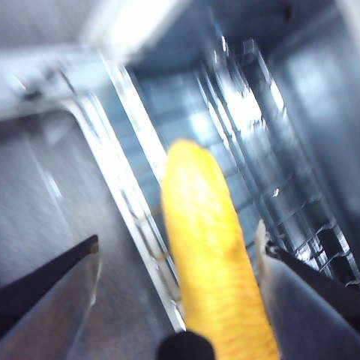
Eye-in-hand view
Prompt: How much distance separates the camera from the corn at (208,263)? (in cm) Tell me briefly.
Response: Looking through the camera, the corn at (208,263) is about 12.4 cm away.

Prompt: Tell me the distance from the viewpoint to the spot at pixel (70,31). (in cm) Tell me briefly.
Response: The distance between the lens and the spot at pixel (70,31) is 26.4 cm.

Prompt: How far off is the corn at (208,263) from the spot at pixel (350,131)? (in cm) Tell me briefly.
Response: The spot at pixel (350,131) and the corn at (208,263) sit about 23.9 cm from each other.

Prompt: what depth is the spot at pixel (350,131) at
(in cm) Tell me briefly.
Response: From the lens, the spot at pixel (350,131) is about 30.2 cm away.

